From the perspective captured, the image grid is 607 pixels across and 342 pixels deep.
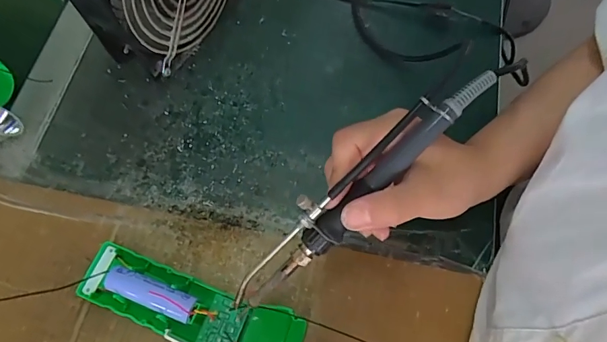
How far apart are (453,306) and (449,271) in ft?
0.082

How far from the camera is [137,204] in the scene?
0.330 metres

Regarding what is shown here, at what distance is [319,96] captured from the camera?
37.1cm

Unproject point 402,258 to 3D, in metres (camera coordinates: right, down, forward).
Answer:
(0.076, 0.067, 0.315)

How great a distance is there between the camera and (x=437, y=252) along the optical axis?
0.320 m

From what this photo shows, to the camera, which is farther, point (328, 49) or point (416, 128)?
point (328, 49)

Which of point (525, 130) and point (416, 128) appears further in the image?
point (525, 130)

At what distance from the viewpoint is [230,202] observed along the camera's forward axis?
13.26 inches

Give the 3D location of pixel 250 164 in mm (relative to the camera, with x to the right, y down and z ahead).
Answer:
(-45, -5, 348)

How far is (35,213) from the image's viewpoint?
321 millimetres

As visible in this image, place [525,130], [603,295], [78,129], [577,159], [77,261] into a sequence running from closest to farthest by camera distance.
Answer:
[603,295], [577,159], [525,130], [77,261], [78,129]

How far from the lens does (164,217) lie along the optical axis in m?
0.325

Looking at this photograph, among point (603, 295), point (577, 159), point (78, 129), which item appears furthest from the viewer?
point (78, 129)

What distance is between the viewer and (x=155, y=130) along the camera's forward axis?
357 mm

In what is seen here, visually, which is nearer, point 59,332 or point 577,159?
point 577,159

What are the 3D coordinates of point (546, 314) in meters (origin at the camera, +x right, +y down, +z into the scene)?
(0.127, 0.075, 0.215)

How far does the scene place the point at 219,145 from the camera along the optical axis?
0.354 meters

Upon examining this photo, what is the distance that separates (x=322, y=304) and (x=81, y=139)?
0.802ft

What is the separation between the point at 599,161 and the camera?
21.0 cm

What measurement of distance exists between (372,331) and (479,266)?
9.5 cm

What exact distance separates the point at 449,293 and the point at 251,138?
0.201m

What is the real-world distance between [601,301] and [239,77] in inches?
12.06

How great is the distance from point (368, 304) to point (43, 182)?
0.906 feet
